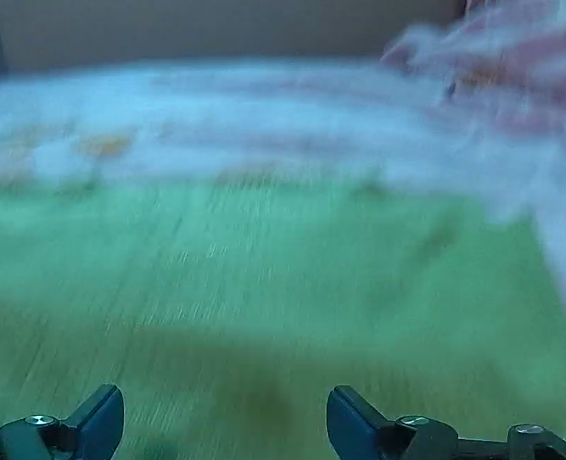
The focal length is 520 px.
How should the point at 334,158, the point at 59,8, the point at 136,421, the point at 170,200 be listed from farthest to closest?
the point at 59,8
the point at 334,158
the point at 170,200
the point at 136,421

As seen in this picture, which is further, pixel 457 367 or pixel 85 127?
pixel 85 127

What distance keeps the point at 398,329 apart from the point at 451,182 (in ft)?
0.672

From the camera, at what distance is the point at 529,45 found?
0.576m

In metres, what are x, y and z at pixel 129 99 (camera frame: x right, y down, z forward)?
(-0.224, -0.197, 0.737)

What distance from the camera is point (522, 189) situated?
0.382 m

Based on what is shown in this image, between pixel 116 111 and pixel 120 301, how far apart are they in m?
0.470

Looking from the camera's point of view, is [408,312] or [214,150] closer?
[408,312]

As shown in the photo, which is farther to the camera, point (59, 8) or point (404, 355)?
point (59, 8)

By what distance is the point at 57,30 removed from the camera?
1651mm

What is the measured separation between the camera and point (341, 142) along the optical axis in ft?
1.586

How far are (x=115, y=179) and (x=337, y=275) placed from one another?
228mm

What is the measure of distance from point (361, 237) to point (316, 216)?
1.46 inches

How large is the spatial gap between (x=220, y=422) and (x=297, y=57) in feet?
5.233

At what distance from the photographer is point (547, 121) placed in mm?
518

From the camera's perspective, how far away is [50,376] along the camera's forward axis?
0.195 m

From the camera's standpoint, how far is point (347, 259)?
0.920ft

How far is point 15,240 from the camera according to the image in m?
0.309

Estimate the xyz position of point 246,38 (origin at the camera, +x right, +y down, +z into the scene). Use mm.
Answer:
(-106, -624, 1625)

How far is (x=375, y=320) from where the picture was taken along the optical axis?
0.231m

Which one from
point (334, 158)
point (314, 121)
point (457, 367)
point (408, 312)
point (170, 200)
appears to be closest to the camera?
point (457, 367)

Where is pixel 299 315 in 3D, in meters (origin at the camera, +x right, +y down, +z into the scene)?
(0.008, 0.039, 0.234)

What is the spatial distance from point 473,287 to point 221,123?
383 mm
